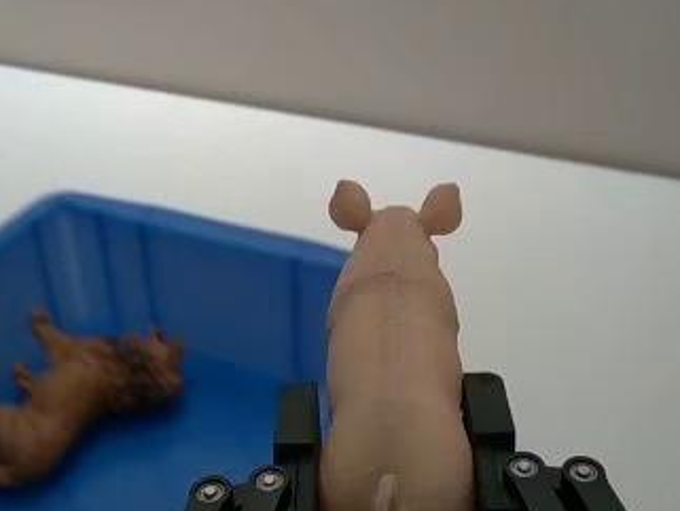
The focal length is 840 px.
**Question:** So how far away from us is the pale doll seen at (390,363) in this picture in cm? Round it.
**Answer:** The camera is separated from the pale doll seen at (390,363) by 16 cm.

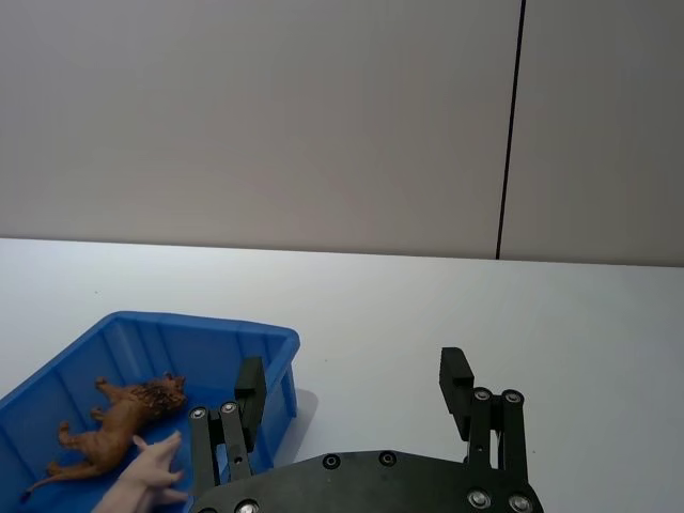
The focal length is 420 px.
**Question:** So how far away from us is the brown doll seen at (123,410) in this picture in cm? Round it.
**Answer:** The camera is separated from the brown doll seen at (123,410) by 32 cm.

